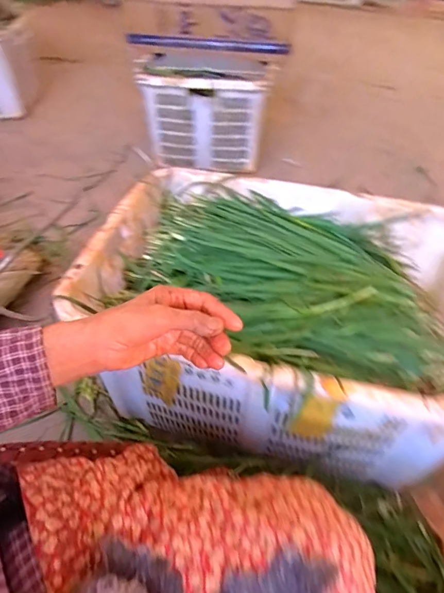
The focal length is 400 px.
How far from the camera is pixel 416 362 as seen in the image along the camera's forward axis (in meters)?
0.604

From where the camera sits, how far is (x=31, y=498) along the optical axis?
1.221 ft

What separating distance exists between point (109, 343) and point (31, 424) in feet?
2.139

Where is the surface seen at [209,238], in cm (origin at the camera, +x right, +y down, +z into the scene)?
(-2.4, -10.9, 74.8)

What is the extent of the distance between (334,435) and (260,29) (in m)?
1.401

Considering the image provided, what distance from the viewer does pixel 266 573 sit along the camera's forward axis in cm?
34.2

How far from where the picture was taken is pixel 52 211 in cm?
155.0

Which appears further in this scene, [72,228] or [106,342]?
[72,228]

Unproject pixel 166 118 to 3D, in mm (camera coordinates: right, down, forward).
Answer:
(-204, -649, 1450)

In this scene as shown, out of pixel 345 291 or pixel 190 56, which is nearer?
pixel 345 291

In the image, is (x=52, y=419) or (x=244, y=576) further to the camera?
(x=52, y=419)

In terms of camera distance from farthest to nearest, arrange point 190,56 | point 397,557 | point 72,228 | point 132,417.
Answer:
point 190,56 → point 72,228 → point 132,417 → point 397,557

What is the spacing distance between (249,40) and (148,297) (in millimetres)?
1431

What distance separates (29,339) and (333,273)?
54.2cm

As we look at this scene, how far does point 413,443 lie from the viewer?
1.861ft

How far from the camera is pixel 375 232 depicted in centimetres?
86.0

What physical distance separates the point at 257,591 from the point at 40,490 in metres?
0.218

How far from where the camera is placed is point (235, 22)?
54.50 inches

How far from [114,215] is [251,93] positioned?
34.64 inches

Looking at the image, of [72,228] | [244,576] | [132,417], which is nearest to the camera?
[244,576]

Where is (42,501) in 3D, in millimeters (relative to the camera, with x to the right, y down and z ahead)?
(-168, 191, 372)

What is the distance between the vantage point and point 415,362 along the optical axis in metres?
0.605

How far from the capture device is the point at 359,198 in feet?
2.750
